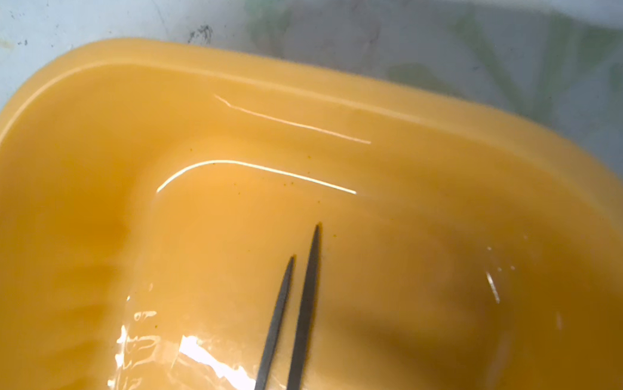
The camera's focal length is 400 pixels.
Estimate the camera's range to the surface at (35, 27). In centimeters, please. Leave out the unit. 17.4
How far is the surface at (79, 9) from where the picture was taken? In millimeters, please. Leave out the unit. 170
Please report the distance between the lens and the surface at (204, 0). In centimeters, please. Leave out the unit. 15.9
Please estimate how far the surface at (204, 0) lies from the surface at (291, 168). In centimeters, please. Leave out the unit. 7.3
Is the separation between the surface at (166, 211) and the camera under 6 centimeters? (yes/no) No
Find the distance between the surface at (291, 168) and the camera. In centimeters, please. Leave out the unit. 14.5
